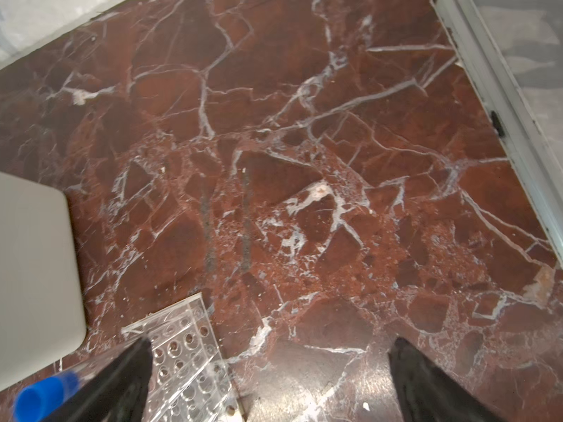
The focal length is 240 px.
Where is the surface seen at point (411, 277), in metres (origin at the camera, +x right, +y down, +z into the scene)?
(0.124, 0.061, 0.236)

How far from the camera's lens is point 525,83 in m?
0.278

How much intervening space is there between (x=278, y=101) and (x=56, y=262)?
0.307 metres

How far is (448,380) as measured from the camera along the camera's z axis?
72 mm

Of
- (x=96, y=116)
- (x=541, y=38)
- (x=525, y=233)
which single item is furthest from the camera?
(x=96, y=116)

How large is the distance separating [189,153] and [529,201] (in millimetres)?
345

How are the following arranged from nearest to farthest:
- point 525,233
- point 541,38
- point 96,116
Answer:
point 525,233, point 541,38, point 96,116

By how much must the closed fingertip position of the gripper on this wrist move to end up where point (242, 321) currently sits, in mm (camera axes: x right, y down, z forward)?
(-35, 59, 157)

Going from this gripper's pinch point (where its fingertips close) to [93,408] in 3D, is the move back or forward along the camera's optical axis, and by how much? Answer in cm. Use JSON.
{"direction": "back", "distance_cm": 3.3}

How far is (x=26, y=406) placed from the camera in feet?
0.321

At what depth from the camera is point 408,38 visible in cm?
26.3

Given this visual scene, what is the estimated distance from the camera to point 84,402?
0.060 metres

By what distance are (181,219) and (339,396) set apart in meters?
0.237

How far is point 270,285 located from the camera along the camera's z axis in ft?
0.824

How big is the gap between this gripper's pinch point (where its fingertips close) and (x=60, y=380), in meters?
0.104

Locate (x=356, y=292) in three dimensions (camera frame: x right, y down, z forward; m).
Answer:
(0.074, 0.076, 0.240)

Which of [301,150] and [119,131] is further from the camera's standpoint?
[119,131]

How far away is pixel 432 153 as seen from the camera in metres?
0.247

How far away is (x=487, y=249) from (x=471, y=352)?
8.9 centimetres

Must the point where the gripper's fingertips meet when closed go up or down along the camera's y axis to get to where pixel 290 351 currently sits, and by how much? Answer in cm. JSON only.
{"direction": "down", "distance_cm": 8.2}

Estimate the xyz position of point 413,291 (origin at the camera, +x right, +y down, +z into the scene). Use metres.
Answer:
(0.125, 0.072, 0.235)

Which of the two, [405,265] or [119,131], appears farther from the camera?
[119,131]

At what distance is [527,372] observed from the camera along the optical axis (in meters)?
0.217

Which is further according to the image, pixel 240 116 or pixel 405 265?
pixel 240 116

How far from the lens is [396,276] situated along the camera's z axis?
23.8 centimetres

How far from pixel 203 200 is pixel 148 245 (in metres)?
0.083

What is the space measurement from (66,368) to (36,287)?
111 mm
